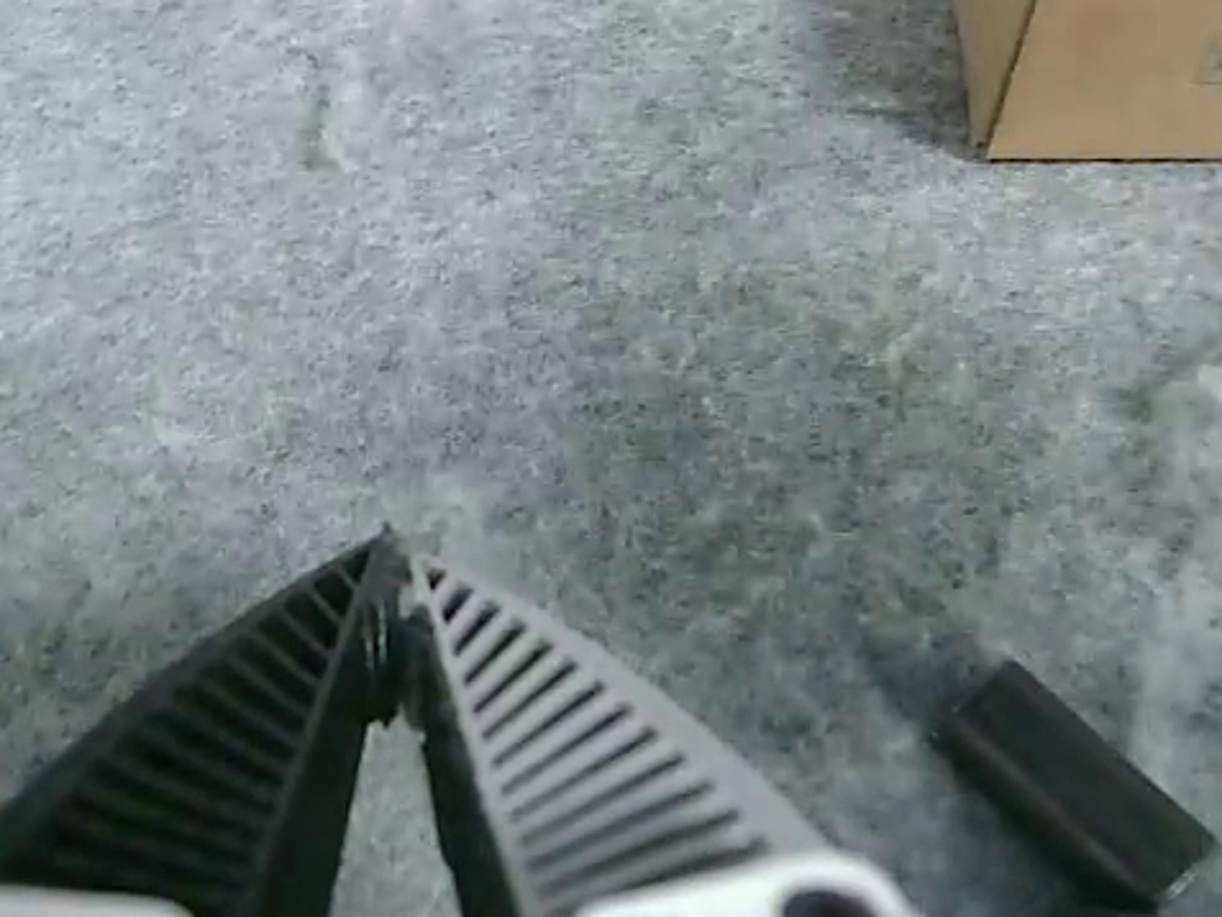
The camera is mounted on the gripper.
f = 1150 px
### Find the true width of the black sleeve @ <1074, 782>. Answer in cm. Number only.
1.7

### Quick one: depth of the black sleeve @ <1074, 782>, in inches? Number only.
6.1

